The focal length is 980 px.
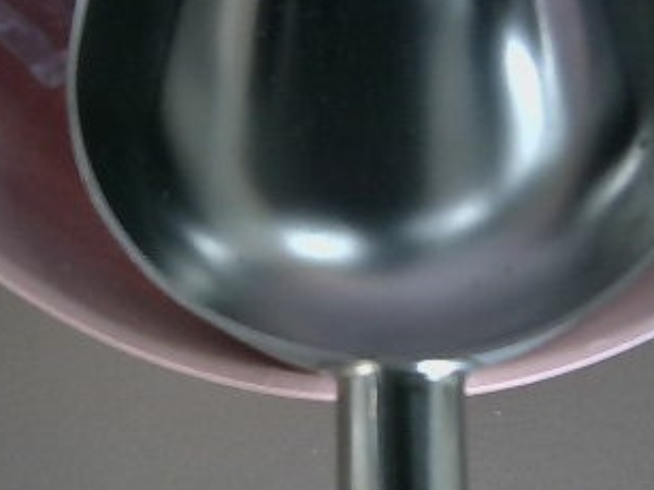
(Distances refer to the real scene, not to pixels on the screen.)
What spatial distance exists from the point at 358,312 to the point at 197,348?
0.037 metres

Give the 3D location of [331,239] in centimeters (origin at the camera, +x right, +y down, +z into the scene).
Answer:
(0.1, -0.1, 14.3)

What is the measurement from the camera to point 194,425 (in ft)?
0.822

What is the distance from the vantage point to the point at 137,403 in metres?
0.247

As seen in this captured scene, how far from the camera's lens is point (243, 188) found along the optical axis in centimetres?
14.8

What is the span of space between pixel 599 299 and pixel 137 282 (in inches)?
3.08

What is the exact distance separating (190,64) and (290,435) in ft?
0.419

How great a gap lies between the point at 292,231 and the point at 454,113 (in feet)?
0.098

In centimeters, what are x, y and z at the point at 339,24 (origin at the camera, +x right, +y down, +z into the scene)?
(0.2, -3.4, 15.5)

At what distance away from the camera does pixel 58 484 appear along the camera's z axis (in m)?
0.246

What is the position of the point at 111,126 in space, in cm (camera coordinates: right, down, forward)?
(-3.3, -1.8, 15.1)

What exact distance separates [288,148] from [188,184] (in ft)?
0.053

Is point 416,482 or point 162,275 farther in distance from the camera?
point 162,275

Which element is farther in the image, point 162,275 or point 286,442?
point 286,442

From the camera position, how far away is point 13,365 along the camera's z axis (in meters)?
0.241

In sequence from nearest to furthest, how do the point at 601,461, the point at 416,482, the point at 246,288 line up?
the point at 416,482
the point at 246,288
the point at 601,461

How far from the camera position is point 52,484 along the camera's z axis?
0.246 meters

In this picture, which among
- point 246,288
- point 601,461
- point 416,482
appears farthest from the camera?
point 601,461

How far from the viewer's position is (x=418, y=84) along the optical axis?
150mm

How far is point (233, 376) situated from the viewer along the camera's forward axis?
160 millimetres

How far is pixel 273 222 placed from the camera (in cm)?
14.5

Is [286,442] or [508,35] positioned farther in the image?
[286,442]

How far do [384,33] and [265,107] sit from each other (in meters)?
0.022
